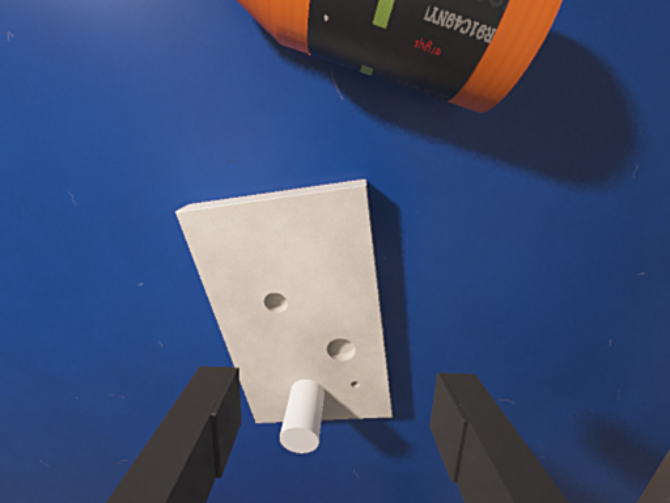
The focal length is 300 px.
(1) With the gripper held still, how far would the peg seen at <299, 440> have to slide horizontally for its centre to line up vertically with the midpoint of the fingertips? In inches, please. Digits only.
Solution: 3
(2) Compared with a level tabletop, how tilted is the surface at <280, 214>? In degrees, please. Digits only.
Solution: 0
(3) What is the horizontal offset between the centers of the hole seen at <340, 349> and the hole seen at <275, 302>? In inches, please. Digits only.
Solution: 2
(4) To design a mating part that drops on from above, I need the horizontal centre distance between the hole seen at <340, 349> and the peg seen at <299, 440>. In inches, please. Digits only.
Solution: 2
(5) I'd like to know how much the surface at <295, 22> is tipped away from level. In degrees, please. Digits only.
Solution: 52
